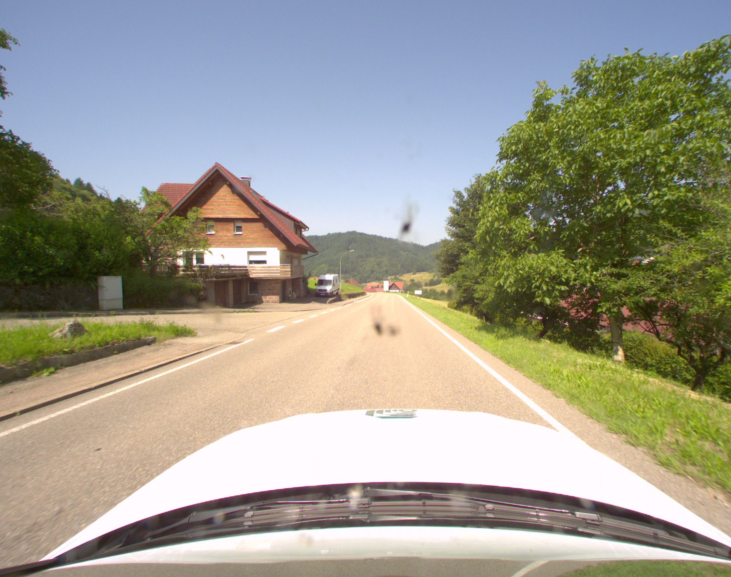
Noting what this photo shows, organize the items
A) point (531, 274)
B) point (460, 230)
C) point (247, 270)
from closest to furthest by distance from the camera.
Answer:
point (531, 274), point (460, 230), point (247, 270)

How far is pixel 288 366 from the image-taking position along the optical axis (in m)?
6.48

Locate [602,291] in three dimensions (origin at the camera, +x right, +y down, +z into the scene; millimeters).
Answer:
(7507, 108, 9557)

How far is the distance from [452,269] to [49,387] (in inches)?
869

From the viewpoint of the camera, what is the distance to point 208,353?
321 inches

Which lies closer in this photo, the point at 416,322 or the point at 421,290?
the point at 416,322

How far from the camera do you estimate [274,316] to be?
17331 millimetres

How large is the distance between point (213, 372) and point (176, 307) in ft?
45.5

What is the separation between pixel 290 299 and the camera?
3307cm

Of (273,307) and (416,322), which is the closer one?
(416,322)

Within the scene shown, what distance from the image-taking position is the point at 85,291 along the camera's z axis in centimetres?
1377

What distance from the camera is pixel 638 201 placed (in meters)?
7.39

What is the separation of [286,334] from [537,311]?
444 inches

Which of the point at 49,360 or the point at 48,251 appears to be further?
the point at 48,251

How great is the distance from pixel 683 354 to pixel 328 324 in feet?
44.6

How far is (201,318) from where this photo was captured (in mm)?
14024

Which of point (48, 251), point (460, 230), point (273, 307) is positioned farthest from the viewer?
point (273, 307)

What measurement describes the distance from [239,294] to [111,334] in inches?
823

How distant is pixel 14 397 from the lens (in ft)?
16.2

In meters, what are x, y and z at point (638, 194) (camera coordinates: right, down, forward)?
(5.96, -2.01, 6.52)

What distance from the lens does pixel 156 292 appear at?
16.6m

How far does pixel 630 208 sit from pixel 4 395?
43.8ft

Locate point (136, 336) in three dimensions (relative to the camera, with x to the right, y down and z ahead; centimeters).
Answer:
(-563, 117, 830)
